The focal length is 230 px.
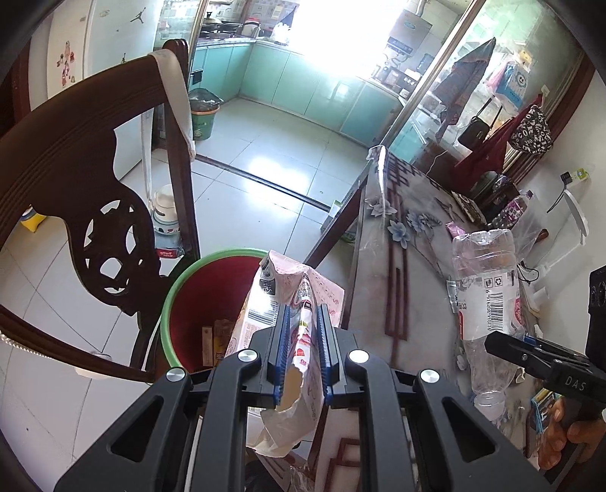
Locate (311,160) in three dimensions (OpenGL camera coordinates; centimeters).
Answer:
(6.3, 79.7, -185.6)

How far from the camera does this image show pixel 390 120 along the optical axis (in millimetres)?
2037

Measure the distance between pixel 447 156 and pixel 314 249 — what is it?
2.948 feet

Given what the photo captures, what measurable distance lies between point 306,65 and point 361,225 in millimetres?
2375

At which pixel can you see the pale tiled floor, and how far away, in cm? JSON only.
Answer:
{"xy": [264, 159], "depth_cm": 166.2}

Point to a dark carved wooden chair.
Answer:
[94, 211]

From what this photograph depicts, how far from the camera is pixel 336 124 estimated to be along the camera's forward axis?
2.32 metres

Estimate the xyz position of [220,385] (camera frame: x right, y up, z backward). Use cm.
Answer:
(-2.6, -4.1, -6.2)

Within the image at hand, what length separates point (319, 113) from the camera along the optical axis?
2263mm

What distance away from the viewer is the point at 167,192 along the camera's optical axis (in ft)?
1.38

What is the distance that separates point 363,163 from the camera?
7.182 ft

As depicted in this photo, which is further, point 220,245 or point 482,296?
point 220,245

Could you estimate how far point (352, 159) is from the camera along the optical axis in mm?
2145

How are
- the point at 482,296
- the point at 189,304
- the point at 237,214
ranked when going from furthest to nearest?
the point at 237,214, the point at 189,304, the point at 482,296

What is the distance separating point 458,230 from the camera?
50.9cm

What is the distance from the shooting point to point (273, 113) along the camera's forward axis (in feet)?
7.24

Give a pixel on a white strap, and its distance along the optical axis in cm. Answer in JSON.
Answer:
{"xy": [177, 101], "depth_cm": 25.4}

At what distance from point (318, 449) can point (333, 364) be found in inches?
8.82

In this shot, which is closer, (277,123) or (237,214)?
(237,214)

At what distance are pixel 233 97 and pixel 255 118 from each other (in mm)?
551
